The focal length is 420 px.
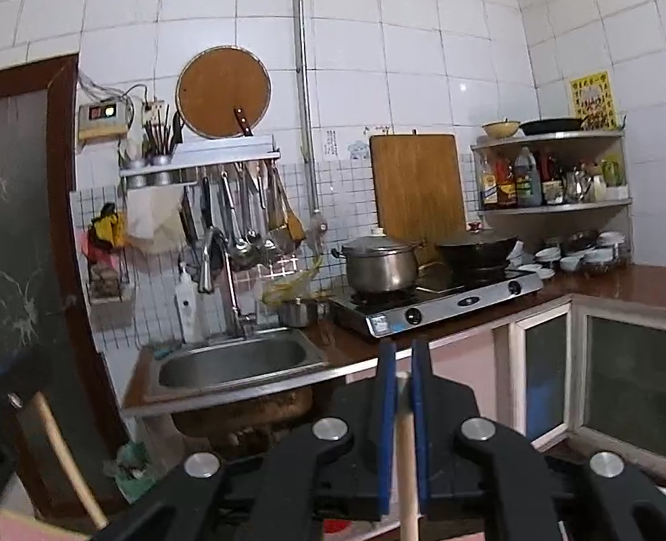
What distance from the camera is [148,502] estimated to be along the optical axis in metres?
0.058

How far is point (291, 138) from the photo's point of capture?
158.6cm

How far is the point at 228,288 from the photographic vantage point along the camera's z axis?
5.011ft

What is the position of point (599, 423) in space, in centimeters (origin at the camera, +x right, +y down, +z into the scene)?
(103.8, 64.9, 134.4)

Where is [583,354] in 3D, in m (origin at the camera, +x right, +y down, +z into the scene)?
(0.942, 0.342, 1.366)

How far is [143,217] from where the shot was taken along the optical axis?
127.5 centimetres

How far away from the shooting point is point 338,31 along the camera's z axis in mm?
1601

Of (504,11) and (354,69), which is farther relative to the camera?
(504,11)

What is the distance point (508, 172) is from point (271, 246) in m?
1.173

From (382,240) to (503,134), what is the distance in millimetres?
885

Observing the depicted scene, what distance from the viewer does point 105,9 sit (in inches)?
49.92

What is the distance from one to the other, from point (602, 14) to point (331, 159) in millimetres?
1548

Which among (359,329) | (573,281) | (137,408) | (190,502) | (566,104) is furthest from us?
(566,104)

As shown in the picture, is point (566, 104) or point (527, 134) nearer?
point (527, 134)

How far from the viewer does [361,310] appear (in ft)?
4.234

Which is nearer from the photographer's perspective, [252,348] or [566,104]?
[252,348]

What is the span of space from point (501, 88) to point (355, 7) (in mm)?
894

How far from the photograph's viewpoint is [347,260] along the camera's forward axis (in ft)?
4.560

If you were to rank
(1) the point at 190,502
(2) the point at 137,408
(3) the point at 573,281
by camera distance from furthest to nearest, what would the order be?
(3) the point at 573,281 > (2) the point at 137,408 > (1) the point at 190,502

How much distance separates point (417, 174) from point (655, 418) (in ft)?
4.618

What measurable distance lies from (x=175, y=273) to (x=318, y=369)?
2.392 feet

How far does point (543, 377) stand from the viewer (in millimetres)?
1394

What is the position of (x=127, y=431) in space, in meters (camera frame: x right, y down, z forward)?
(-0.868, 0.666, 1.479)
